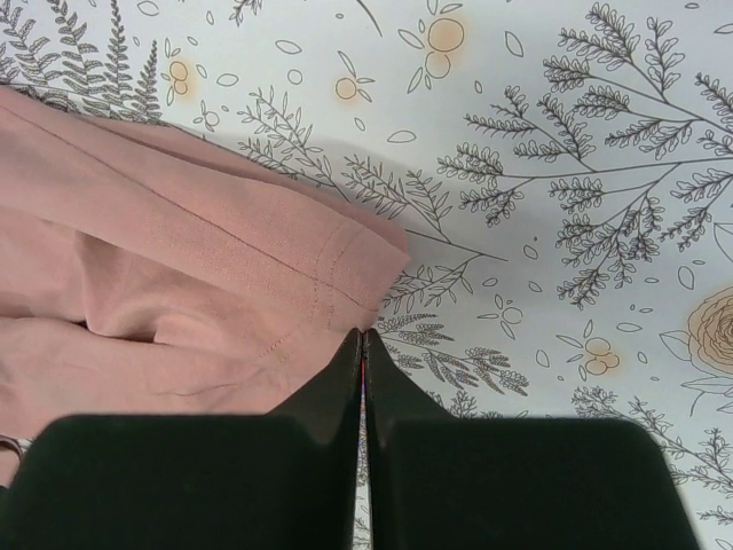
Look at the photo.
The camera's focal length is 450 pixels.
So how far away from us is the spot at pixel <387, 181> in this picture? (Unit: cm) It's about 18.7 centimeters away.
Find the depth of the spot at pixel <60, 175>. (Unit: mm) The camera is 208 millimeters from the spot at pixel <60, 175>.
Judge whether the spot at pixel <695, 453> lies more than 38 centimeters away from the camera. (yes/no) No.
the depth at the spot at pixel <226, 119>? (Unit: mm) 199 millimeters.
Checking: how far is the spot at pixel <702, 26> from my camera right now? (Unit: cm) Close to 13.9 centimeters.
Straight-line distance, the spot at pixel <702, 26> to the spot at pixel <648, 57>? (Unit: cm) Around 1.5 centimeters, point to point.
